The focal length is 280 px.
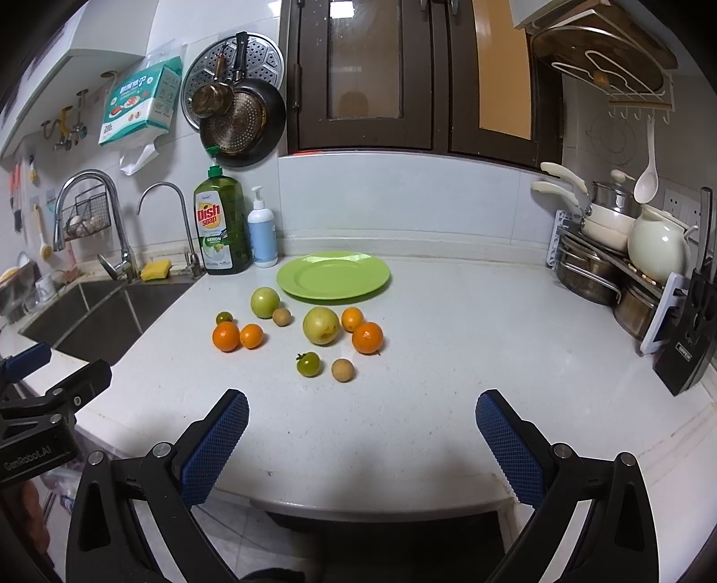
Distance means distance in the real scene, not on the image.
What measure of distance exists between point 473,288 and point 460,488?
407 millimetres

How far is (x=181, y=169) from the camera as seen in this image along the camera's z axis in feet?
1.83

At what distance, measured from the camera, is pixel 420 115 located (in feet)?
1.81

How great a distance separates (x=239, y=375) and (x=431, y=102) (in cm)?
70.8

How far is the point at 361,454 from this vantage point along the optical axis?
0.23m

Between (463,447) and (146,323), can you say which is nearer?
(463,447)

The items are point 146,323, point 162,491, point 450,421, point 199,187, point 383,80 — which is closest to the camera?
point 162,491

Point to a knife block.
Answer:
[690,341]

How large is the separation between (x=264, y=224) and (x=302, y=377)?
1.253ft

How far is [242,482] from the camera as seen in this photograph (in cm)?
19.6

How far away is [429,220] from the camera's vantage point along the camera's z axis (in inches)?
24.82

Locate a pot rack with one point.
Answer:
(619, 265)

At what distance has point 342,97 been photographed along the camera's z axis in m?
0.55

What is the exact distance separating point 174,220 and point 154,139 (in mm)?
261

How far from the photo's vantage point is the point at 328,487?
0.659 ft

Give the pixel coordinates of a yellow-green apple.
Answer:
[321, 325]

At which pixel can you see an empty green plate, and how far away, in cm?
[333,274], 56.0 cm

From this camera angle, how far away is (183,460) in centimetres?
6.1

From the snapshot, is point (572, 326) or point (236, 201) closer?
point (572, 326)

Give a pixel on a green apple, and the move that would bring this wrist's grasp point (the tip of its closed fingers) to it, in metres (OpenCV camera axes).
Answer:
(265, 302), offset (-0.152, -0.046, 0.282)

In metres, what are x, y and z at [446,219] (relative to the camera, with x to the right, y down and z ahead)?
(0.203, -0.214, 0.626)

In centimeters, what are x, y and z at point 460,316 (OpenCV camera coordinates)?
(16.1, 1.4, 43.5)
